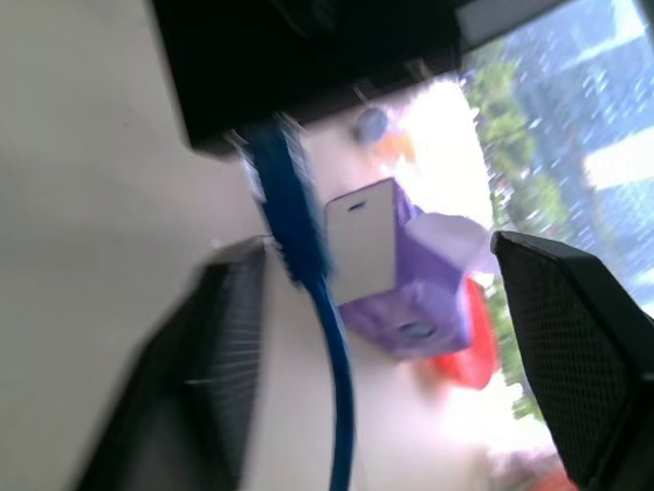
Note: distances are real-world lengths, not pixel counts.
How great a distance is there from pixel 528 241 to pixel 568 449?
0.127 feet

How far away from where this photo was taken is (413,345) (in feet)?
1.26

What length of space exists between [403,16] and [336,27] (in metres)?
0.01

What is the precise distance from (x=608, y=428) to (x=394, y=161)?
1.486ft

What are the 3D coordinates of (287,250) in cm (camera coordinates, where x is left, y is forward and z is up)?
(0.9, 10.9, -0.1)

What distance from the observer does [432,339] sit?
1.248 feet

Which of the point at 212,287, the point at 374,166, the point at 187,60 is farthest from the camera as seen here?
the point at 374,166

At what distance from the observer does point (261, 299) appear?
3.54 inches

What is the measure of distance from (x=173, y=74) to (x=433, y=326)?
30.3 centimetres

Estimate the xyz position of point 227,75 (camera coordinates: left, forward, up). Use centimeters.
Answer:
(2.2, 10.1, 3.8)

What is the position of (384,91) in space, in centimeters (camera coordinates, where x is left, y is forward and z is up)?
(-1.2, 9.8, 3.3)

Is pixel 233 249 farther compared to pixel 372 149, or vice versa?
pixel 372 149

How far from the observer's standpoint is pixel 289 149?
0.10 m

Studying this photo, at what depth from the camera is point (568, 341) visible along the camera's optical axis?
0.07m

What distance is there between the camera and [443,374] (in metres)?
0.49

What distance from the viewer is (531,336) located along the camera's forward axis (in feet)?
0.28

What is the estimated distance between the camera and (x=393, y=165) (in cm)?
49.3

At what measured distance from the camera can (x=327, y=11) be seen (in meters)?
0.09

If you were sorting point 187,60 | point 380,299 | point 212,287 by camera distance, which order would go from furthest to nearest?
point 380,299 → point 187,60 → point 212,287

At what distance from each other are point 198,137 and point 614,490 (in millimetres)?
101

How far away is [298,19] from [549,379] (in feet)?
0.27

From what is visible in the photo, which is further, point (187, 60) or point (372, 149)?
point (372, 149)
